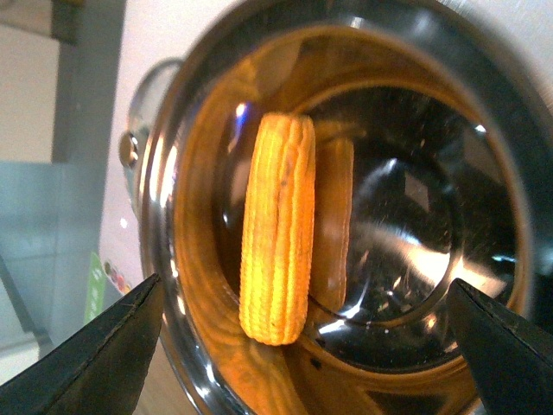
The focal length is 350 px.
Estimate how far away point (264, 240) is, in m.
0.22
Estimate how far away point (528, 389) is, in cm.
7.4
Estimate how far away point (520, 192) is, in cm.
10.4
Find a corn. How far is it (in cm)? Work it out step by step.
Position in the image: (278, 226)
Edges: (268, 345), (287, 114)
Size in the image = √((287 − 268)² + (345 − 114)²) = 232 px
True size ≈ 15.2 cm
Distance from the camera = focal length × true size ÷ size in the image = 350 × 15.2 ÷ 232 = 22.9 cm
